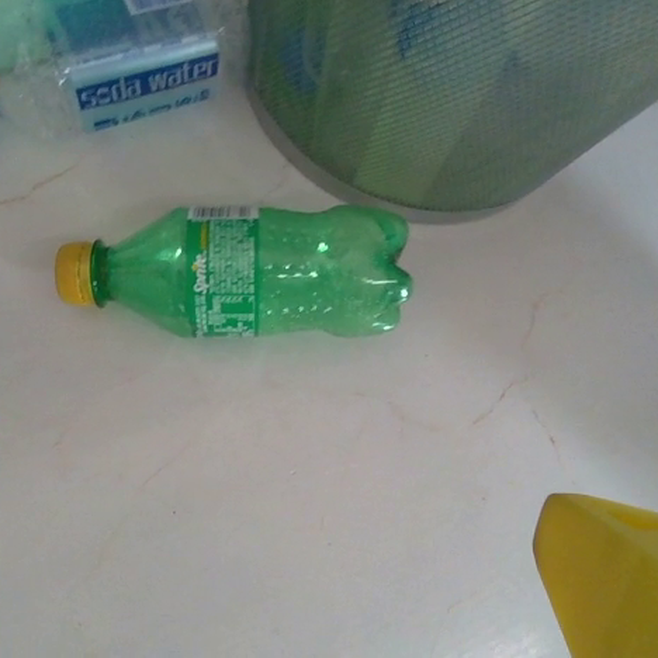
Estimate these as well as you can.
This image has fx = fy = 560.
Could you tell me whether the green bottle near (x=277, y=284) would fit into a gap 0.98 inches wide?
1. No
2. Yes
1. No
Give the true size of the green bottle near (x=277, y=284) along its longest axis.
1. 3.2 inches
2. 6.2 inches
2. 6.2 inches
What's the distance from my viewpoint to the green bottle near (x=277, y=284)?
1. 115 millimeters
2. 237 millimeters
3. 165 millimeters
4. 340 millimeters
2. 237 millimeters
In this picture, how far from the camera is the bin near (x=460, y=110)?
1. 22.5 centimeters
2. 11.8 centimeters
1. 22.5 centimeters
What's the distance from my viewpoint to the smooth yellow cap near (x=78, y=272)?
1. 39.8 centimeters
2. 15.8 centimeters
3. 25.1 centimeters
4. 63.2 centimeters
3. 25.1 centimeters
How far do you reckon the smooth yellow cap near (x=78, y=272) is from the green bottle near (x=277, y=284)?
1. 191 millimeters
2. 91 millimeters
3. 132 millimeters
2. 91 millimeters
